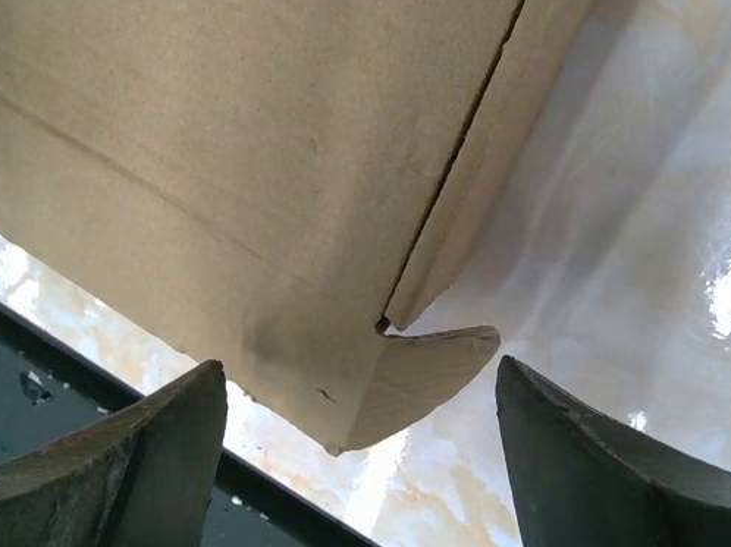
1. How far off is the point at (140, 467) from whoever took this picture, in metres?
Roughly 0.090 metres from the viewpoint.
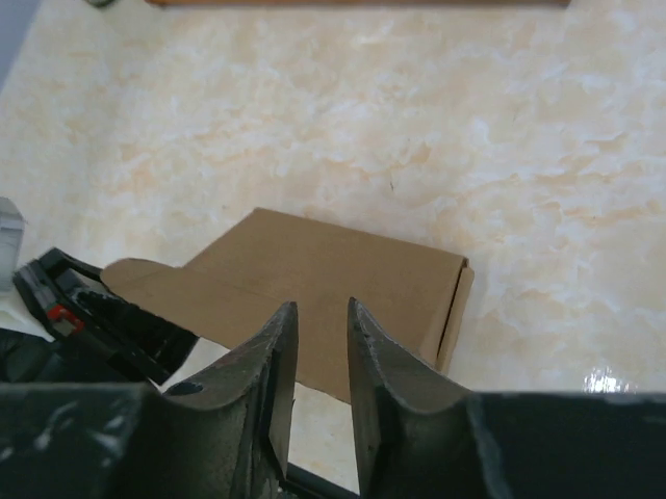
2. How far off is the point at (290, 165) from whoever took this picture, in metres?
Roughly 0.399 metres from the viewpoint.
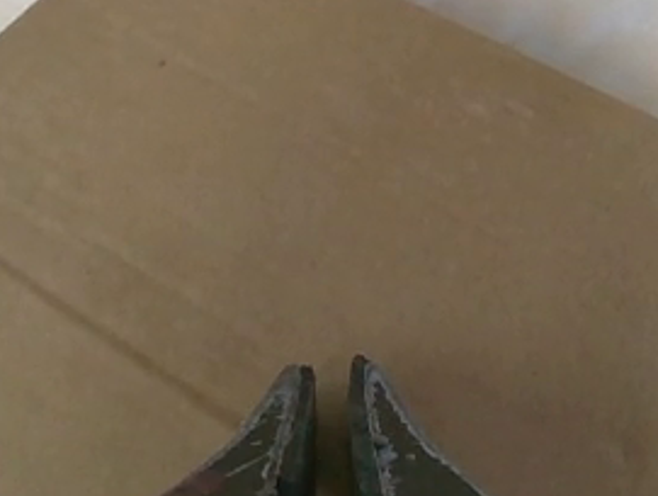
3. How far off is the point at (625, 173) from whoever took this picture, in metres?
Roughly 0.171 metres from the viewpoint.
